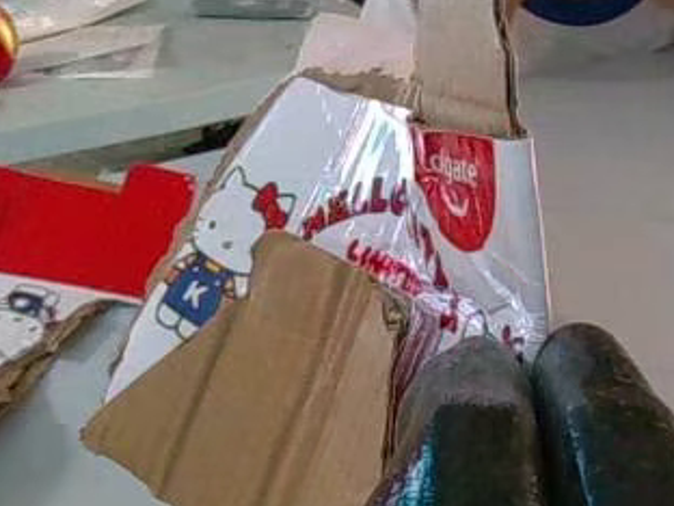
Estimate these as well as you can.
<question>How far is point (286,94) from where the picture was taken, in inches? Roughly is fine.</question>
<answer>7 in</answer>
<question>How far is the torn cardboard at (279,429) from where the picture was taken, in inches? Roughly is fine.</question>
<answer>6 in</answer>
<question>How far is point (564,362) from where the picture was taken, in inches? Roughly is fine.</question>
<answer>4 in</answer>
